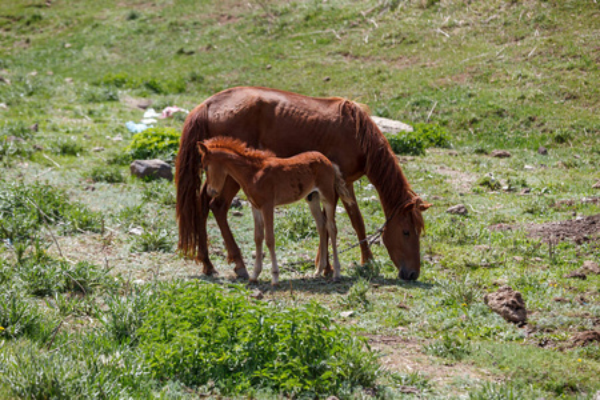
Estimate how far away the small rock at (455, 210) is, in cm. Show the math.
Edge pixels: (446, 210), (468, 211)
Physical size ≈ 34.6 cm
Size in pixels = √((468 − 446)² + (211 − 210)²) = 22 px
Focal length ≈ 1350 px
Depth = focal length × physical size ÷ size in pixels = 1350 × 34.6 ÷ 22 = 2123.2 cm
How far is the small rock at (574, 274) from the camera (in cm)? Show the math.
Edge pixels: (565, 275), (586, 276)
Physical size ≈ 25.1 cm
Size in pixels = √((586 − 565)² + (276 − 275)²) = 21 px
Depth = focal length × physical size ÷ size in pixels = 1350 × 25.1 ÷ 21 = 1613.6 cm
